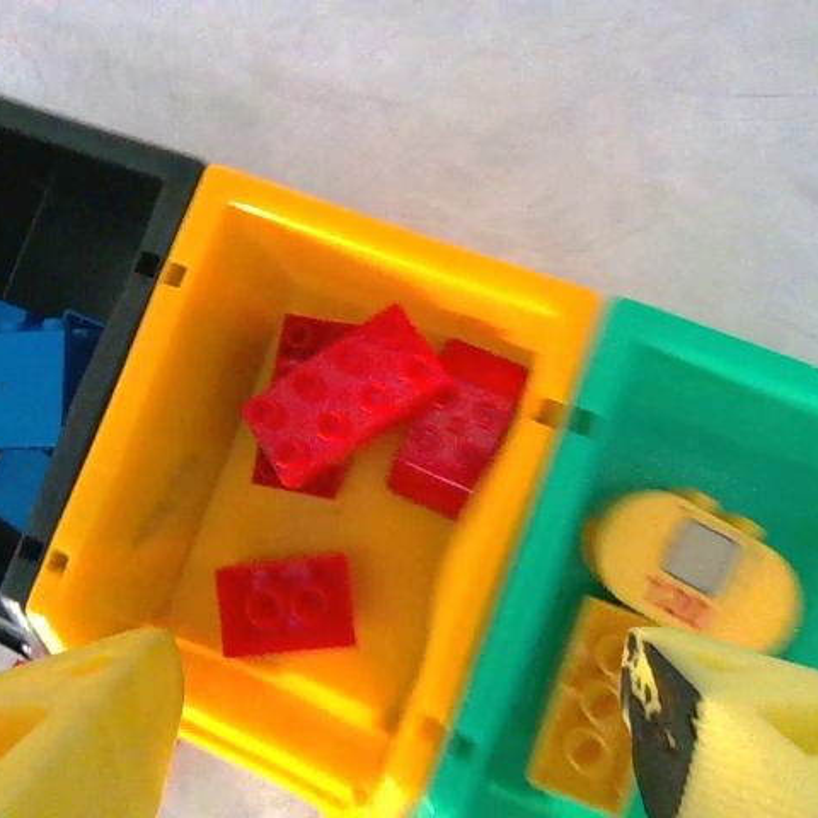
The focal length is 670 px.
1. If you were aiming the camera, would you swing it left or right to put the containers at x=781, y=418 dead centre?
right
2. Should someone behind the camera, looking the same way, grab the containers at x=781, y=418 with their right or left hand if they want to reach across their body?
left
